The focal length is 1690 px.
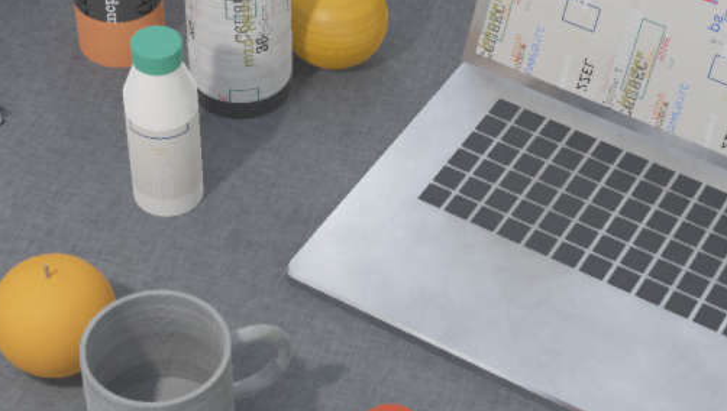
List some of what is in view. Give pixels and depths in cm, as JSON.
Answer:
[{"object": "bottle", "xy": [162, 125], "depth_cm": 101.4}, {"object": "mug", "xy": [165, 366], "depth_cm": 97.0}, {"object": "laptop", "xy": [698, 155], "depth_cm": 110.1}]

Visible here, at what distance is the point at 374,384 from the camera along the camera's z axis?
98.2cm

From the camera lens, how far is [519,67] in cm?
114.3

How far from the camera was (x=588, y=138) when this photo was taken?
3.645 ft

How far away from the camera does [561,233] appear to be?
1050mm

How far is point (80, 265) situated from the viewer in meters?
0.959

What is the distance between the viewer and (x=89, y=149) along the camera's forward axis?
43.71 inches
